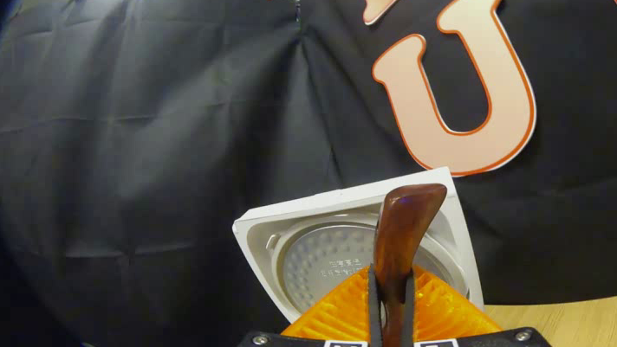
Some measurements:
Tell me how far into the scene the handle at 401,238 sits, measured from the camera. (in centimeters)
Approx. 10.8 centimeters
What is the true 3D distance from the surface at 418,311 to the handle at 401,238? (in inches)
Approx. 1.4 inches
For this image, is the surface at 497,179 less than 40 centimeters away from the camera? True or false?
True
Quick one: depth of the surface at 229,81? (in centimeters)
Approx. 86.5 centimeters
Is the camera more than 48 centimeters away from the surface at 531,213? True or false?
False
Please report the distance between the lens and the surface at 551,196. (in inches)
Approx. 10.1 inches
